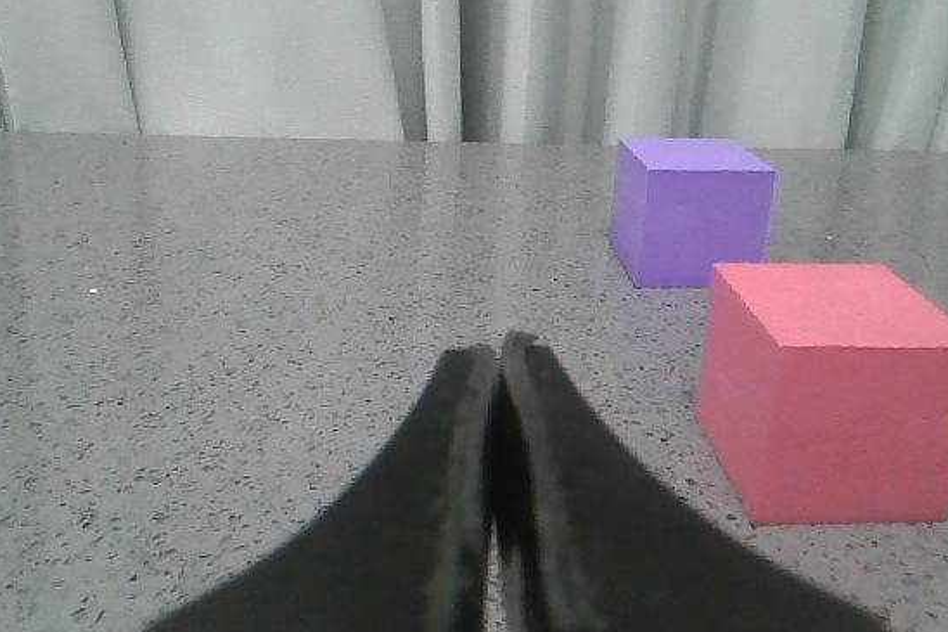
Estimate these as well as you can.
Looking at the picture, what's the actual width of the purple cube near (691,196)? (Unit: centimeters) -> 7.9 cm wide.
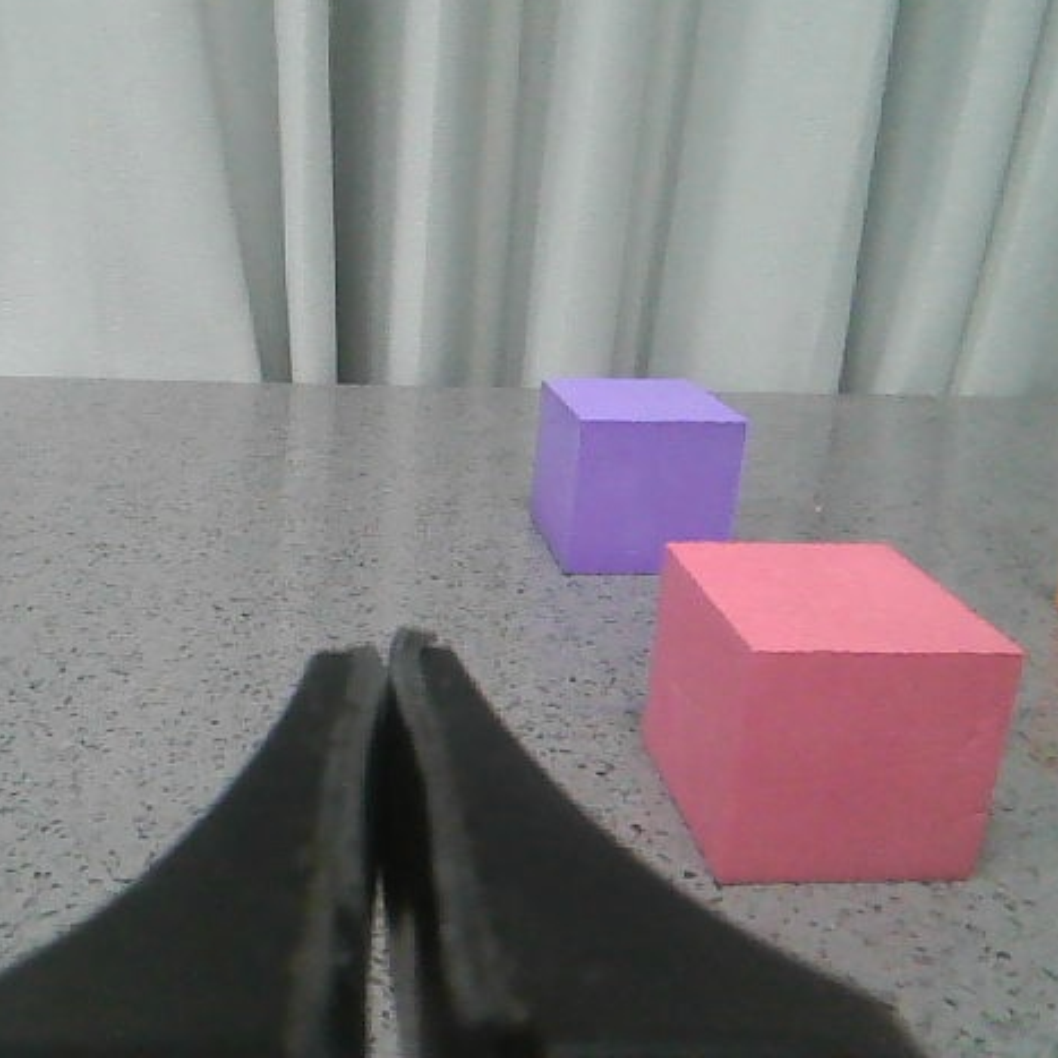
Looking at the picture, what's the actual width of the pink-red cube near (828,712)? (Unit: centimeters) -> 8.6 cm wide.
